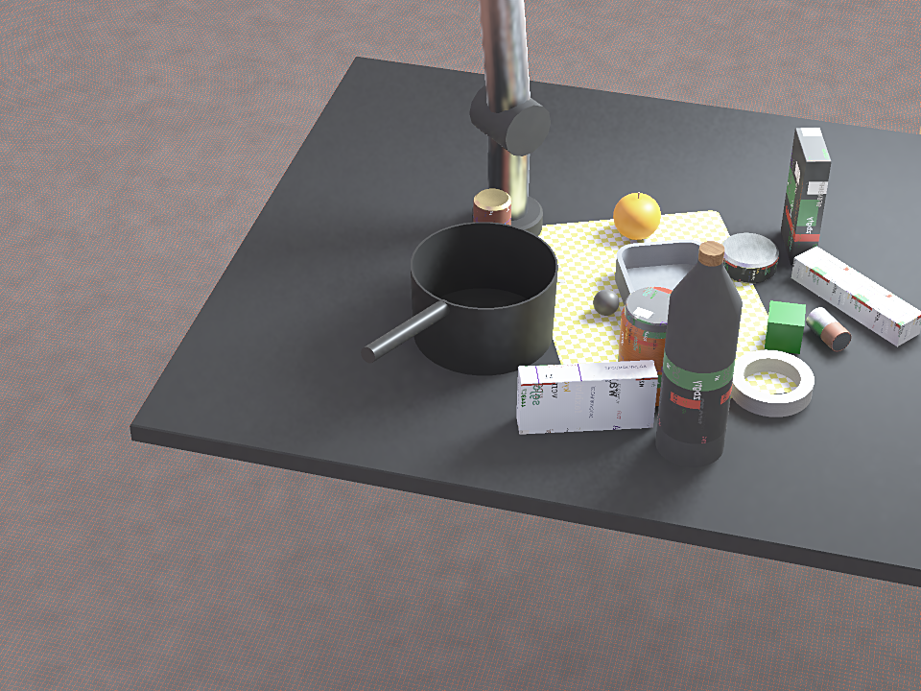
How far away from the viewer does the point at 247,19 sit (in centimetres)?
492.9

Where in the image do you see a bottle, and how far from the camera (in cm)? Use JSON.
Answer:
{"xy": [698, 362], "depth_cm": 219.8}

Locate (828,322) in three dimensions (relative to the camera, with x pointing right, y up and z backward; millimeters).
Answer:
(505, 31, -2488)

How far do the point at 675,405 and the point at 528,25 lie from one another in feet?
9.259

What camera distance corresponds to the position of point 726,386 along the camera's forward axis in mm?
2240

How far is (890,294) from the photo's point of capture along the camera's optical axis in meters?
2.531

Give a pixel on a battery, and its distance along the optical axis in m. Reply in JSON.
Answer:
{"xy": [828, 329], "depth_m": 2.481}

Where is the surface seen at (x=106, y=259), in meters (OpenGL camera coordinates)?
(-0.794, 0.192, -4.065)

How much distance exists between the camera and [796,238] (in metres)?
2.615

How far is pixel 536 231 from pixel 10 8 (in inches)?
108.79

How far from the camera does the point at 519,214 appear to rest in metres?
2.667

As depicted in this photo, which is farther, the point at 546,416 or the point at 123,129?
the point at 123,129

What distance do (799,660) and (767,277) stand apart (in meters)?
0.860

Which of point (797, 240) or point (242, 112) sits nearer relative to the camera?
point (797, 240)

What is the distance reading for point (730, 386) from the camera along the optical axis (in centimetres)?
225.2

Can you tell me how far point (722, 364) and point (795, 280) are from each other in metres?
0.453

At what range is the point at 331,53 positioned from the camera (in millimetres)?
4790

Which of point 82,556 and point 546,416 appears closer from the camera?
point 546,416

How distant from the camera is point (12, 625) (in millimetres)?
3210
